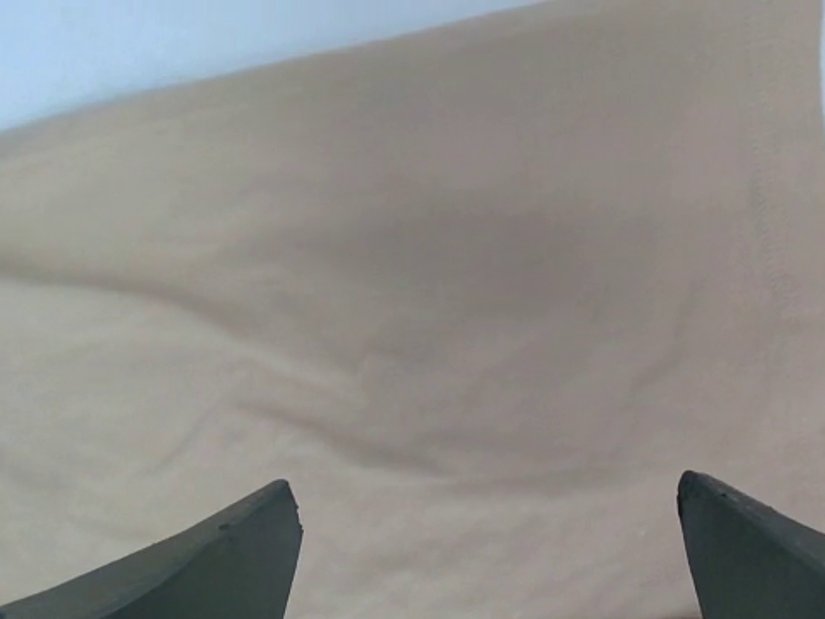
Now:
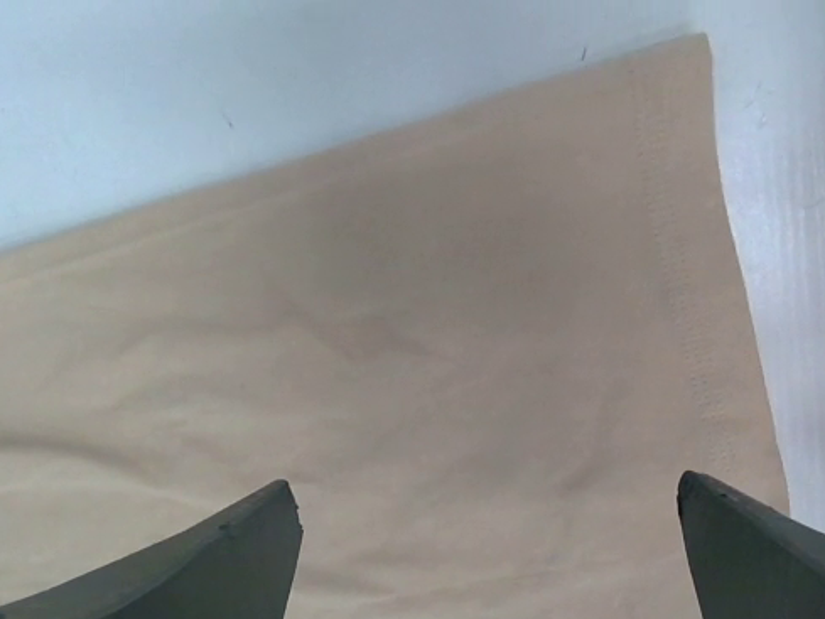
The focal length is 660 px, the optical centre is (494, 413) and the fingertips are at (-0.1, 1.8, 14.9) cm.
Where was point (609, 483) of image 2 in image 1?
[680, 380]
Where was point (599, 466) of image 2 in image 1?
[672, 362]
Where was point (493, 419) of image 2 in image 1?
[574, 305]
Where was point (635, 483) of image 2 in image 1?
[705, 381]
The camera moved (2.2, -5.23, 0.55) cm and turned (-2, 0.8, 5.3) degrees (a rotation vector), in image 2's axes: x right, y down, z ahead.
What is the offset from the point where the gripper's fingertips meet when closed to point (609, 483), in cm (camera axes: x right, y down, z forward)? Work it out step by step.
In image 1: (680, 380)
Lens distortion: small
Without the rotation = (680, 380) rotated by (2, -0.8, -5.3) degrees = (666, 340)
Disparity in y = 340 - 483 = -143 px
Pixels from centre = 340 - 413 = -73 px
Depth = (focal length · move down - pixels from centre · move ahead) / disparity = (660 · (-5.23) - (-73) · 0.55) / (-143) = (-3451.8 - (-40.15)) / (-143) = -3411.65 / (-143) = 23.9 cm
Right of the camera = (x - centre x) · depth / focal length = (609 - 494) · 23.9 / 660 = 4.2 cm
Down from the camera = (y - centre y) · depth / focal length = (483 - 413) · 23.9 / 660 = 2.5 cm
Offset = (right, down, depth) - fingertips = (4.2, 2.5, 23.9) - (-0.1, 1.8, 14.9) = (4.3, 0.7, 9.0) cm
Between the fingers? no
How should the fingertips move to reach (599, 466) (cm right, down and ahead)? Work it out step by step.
In image 1: (672, 362)
Lens distortion: small
Without the rotation = (672, 362) rotated by (2, -0.8, -5.3) degrees = (656, 323)
Disparity in y = 323 - 466 = -143 px
Pixels from centre = 323 - 413 = -90 px
Depth = (focal length · move down - pixels from centre · move ahead) / disparity = (660 · (-5.23) - (-90) · 0.55) / (-143) = (-3451.8 - (-49.5)) / (-143) = -3402.3 / (-143) = 23.8 cm
Right of the camera = (x - centre x) · depth / focal length = (599 - 494) · 23.8 / 660 = 3.8 cm
Down from the camera = (y - centre y) · depth / focal length = (466 - 413) · 23.8 / 660 = 1.9 cm
Offset = (right, down, depth) - fingertips = (3.8, 1.9, 23.8) - (-0.1, 1.8, 14.9) = (3.9, 0.1, 8.9) cm
Between the fingers? no
